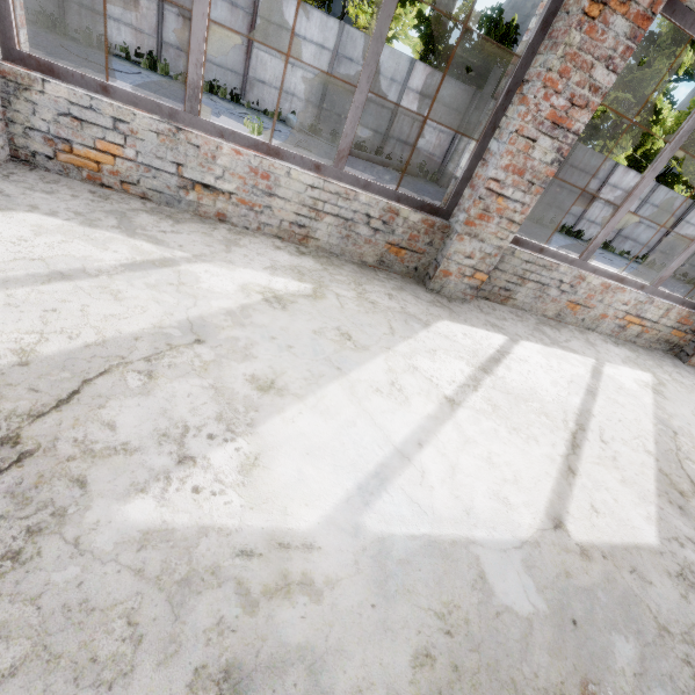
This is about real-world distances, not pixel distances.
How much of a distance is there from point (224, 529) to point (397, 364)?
172 cm

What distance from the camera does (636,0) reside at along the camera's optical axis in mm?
2762

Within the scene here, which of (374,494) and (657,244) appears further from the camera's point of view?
(657,244)

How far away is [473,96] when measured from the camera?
15942mm

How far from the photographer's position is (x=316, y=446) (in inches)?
79.0

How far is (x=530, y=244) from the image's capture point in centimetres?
430

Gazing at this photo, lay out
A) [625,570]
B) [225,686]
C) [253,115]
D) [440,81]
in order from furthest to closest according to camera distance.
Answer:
1. [440,81]
2. [253,115]
3. [625,570]
4. [225,686]

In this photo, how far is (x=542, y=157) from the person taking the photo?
339cm

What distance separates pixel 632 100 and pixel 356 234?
906 inches

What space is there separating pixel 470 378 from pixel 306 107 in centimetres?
1638

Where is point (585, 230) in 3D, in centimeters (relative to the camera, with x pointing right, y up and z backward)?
(1326, 650, -2050)

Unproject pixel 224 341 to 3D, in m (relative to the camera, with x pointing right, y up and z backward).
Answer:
(-0.78, 0.03, -2.39)

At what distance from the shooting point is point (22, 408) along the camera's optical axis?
1633 mm

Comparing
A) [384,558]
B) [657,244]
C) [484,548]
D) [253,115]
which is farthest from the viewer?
[657,244]

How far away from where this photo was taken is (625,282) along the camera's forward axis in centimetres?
479

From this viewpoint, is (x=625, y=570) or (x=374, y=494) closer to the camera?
(x=374, y=494)

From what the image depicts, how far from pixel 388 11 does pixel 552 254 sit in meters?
3.01

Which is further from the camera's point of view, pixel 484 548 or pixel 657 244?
pixel 657 244

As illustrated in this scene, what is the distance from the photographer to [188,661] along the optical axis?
1182 mm

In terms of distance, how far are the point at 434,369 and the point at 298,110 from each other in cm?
1636

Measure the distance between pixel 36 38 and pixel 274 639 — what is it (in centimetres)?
1690

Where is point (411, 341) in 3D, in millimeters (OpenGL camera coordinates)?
(556, 47, -3200)

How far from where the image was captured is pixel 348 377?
254 cm
